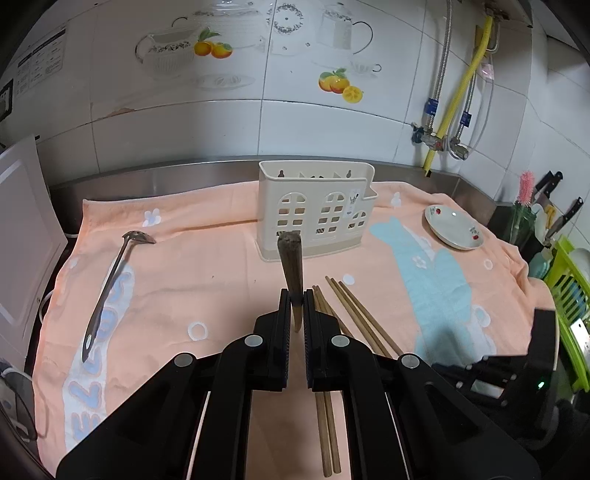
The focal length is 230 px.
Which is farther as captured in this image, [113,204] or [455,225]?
[455,225]

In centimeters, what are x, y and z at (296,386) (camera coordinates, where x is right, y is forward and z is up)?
(-0.1, 21.0, -16.1)

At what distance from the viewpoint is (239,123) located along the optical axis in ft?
1.17

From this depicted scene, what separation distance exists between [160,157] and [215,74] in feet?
0.58

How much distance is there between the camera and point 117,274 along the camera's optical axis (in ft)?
0.87

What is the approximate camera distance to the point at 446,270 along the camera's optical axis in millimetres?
394

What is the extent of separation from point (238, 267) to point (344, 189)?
0.19 meters

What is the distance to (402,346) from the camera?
26.0cm

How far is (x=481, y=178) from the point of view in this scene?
20.67 inches

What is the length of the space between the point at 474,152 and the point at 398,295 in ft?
1.91

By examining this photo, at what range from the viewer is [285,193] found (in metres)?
0.29

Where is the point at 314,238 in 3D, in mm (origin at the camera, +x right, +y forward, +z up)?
(27, 354, 0)

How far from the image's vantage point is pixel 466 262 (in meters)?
0.42

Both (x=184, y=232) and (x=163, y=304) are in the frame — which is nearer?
(x=163, y=304)

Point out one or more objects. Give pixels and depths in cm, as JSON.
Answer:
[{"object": "slotted ladle", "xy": [106, 290], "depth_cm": 23.6}, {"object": "saucer", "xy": [453, 227], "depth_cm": 51.3}, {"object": "cream utensil holder", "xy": [316, 210], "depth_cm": 31.9}]

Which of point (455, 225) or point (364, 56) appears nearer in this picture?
point (364, 56)

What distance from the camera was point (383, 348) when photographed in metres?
0.26

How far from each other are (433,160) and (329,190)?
45.1cm
